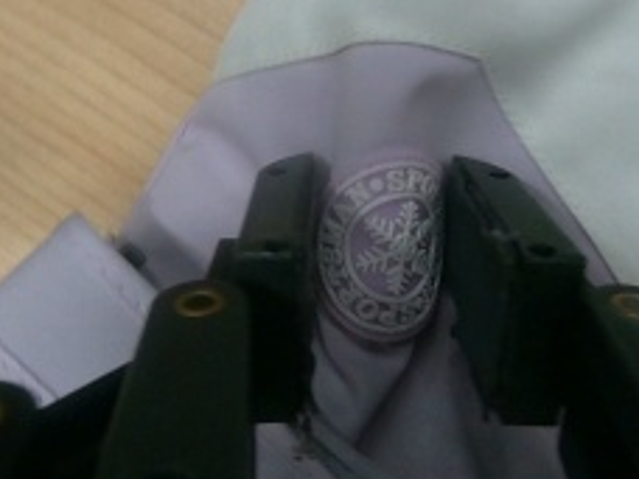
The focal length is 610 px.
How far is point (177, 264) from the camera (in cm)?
11.4
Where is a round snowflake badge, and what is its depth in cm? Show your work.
Position in the image: (382, 214)
Edge pixels: (381, 166), (381, 340)
Size in the image = 340 - 166 = 174 px
Real size ≈ 2.8 cm
Depth = focal length × real size / size in the image = 610 × 2.8 / 174 = 9.8 cm
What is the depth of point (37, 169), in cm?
17.5
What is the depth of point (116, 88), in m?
0.180
